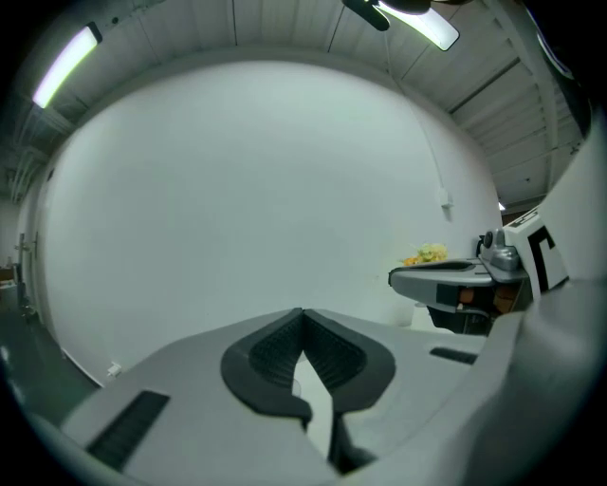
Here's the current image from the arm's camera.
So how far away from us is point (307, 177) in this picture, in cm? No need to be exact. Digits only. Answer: 50
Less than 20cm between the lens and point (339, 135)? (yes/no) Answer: No
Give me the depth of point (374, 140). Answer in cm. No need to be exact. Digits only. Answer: 58
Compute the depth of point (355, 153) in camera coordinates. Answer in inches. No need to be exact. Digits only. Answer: 22
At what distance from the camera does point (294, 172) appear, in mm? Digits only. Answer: 488
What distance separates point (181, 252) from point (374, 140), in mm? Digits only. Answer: 944
